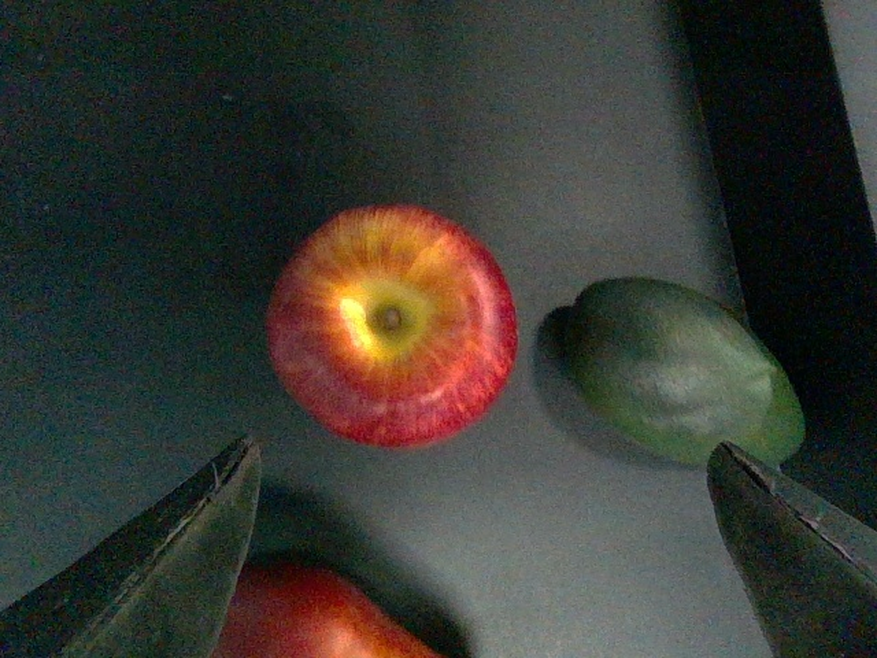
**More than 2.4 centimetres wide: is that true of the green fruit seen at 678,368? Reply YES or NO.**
YES

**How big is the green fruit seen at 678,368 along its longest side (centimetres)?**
9.1 centimetres

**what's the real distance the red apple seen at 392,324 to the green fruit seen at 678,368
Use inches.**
3.8 inches

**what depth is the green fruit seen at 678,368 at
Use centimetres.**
17.9 centimetres

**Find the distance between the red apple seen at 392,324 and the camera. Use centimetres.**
15.7 centimetres

